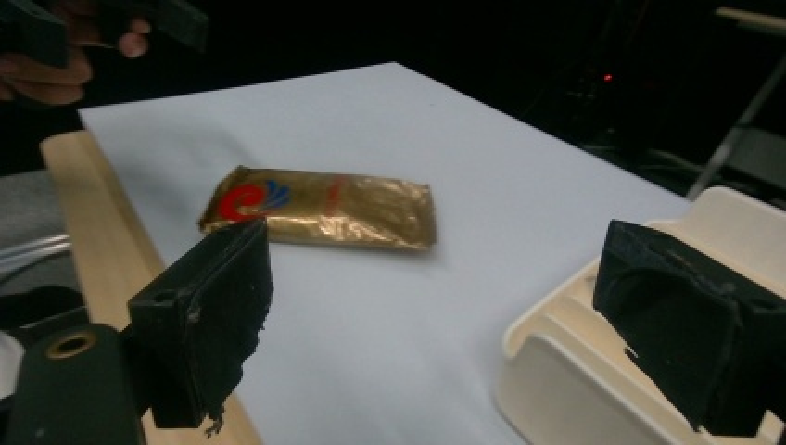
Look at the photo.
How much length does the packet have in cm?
19.7 cm
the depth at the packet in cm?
34.1 cm
